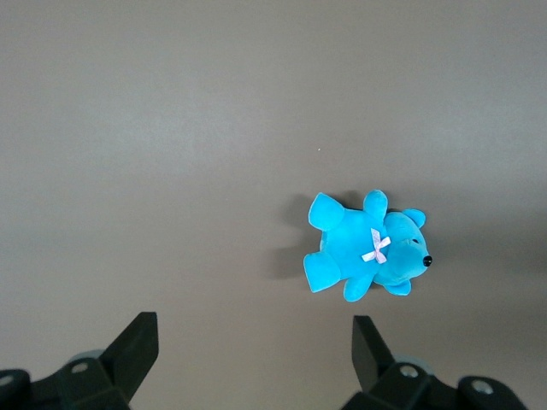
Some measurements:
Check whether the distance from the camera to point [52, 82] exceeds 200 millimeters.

Yes.

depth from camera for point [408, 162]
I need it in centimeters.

~52.5 centimeters.

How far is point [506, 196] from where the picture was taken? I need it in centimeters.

~53.0 centimeters.

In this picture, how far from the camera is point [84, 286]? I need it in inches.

~22.8 inches.

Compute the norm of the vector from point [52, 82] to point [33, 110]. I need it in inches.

~2.2 inches.

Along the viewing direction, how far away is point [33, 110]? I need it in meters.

~0.533 meters.

